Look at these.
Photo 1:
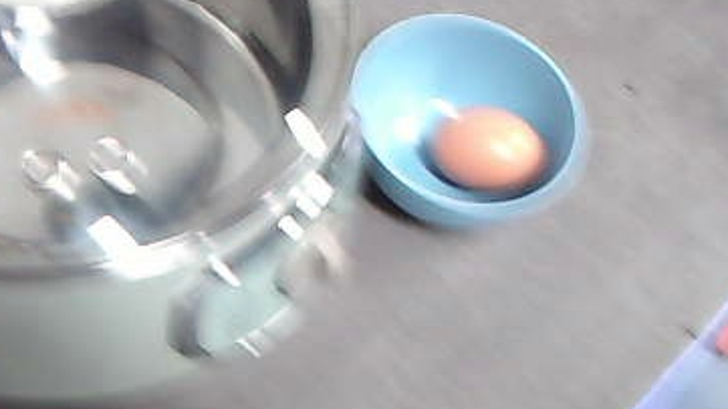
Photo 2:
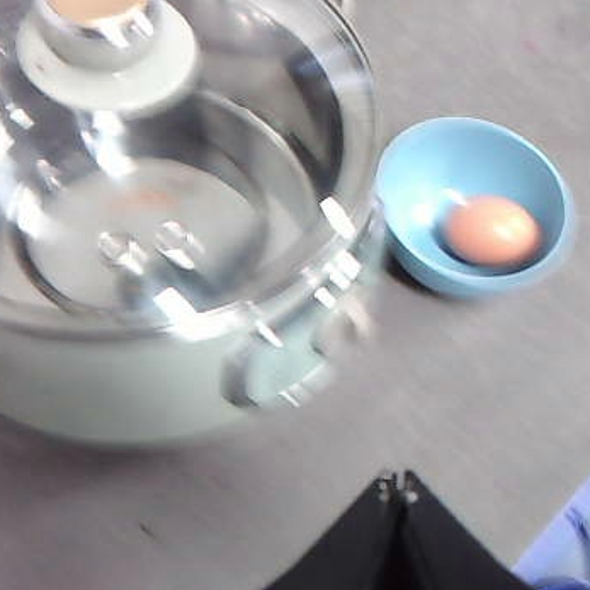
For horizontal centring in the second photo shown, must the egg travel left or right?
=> Left.
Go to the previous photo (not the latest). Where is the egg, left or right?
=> Right.
